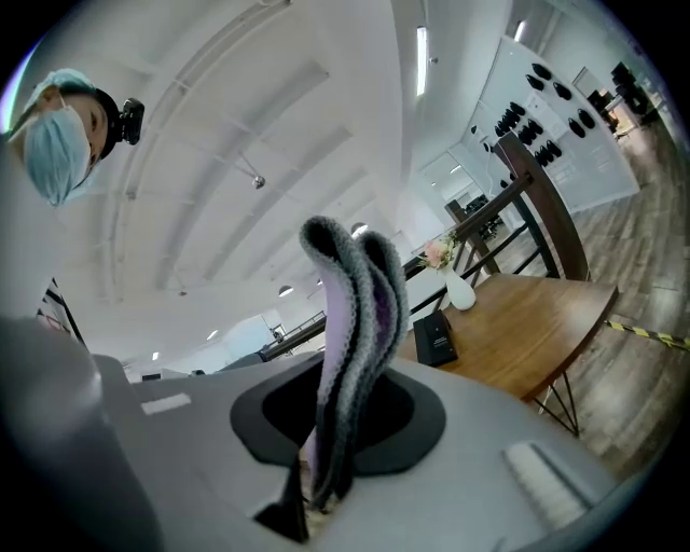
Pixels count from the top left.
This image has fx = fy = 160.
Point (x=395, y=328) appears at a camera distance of 0.07 metres.
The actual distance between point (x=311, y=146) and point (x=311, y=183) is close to 1.06 metres.
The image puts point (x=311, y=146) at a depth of 3.10 metres.
